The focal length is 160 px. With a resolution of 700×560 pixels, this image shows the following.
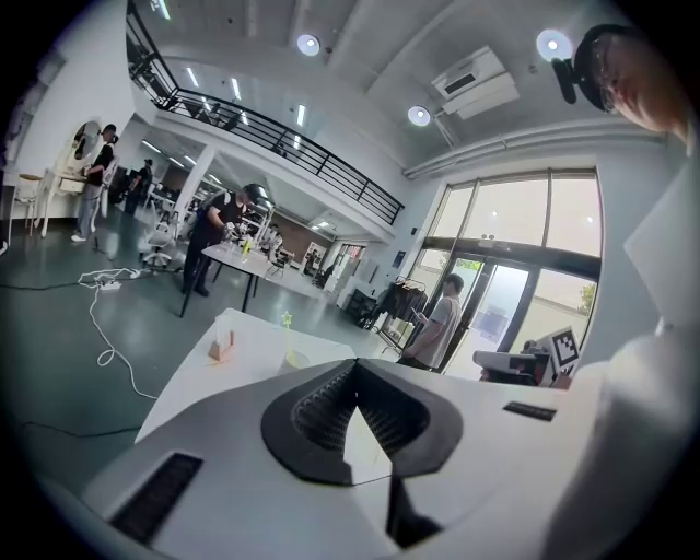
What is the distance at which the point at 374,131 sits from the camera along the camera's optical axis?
150.97 inches

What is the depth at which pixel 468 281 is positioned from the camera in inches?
104.08

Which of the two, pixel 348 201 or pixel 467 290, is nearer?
pixel 467 290

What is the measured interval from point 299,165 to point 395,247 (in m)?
3.272

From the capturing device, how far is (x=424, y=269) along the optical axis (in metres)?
3.642

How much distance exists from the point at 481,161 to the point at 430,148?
6.192ft

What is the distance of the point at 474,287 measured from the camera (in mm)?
2495

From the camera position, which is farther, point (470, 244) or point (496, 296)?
point (470, 244)

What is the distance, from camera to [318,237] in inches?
259.83

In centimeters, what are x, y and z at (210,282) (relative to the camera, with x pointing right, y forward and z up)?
(-224.1, 215.9, -6.9)

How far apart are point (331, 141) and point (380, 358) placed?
5287mm

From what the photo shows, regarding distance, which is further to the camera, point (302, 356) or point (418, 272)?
point (418, 272)

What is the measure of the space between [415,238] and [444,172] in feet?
7.011

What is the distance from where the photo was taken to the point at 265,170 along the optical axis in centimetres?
309.0

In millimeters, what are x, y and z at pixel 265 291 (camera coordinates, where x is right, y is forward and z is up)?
(-1796, 3196, -272)

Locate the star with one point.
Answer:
(287,319)

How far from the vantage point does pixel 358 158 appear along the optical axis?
4.017 m

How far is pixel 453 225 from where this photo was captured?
3.397m
